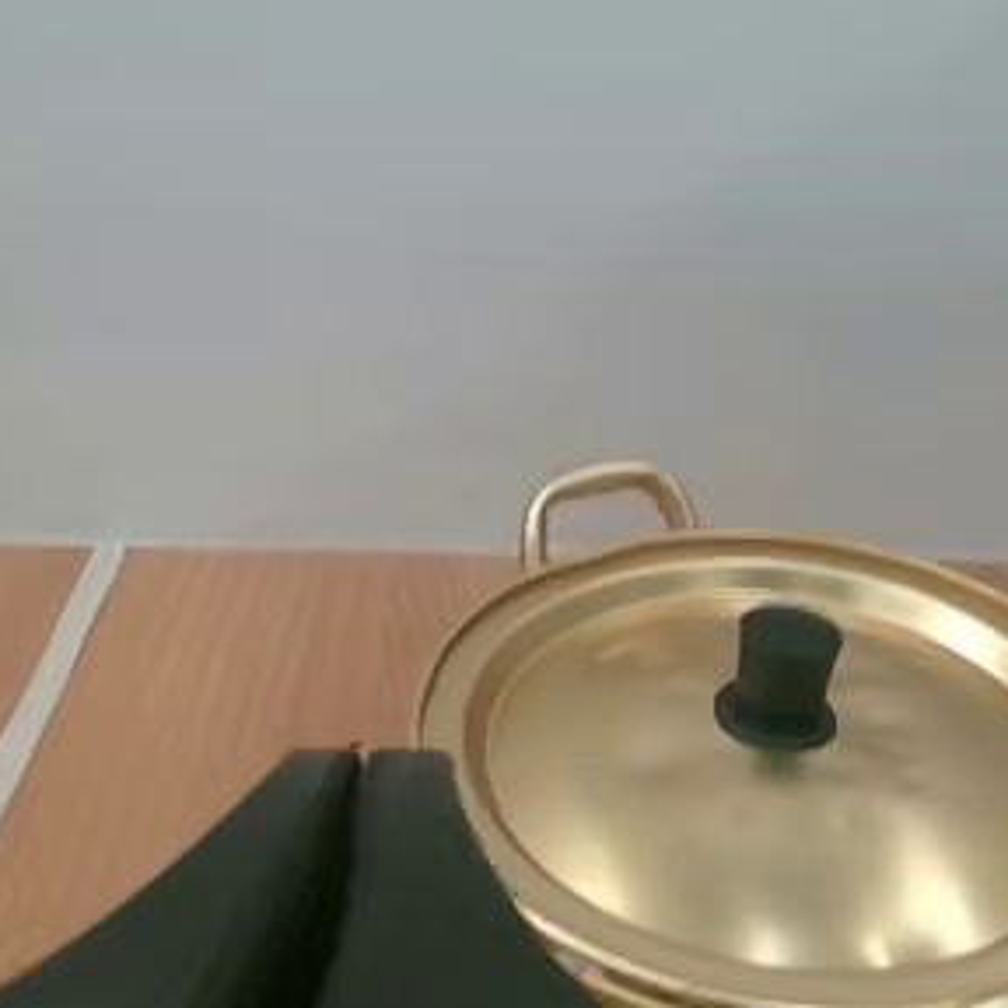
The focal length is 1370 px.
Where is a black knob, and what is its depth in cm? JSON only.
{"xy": [775, 708], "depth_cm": 30.1}
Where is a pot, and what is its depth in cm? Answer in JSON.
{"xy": [820, 806], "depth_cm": 28.6}
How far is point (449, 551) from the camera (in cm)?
52.5
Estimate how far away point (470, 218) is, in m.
0.464
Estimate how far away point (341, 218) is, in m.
0.464
